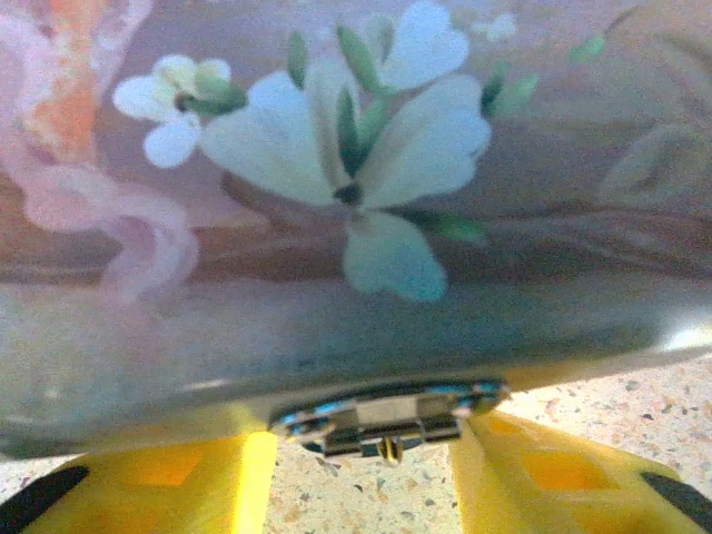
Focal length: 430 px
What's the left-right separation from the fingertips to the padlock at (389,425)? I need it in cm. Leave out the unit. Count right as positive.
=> +0.4
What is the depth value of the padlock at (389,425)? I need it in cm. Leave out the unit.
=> 6.3
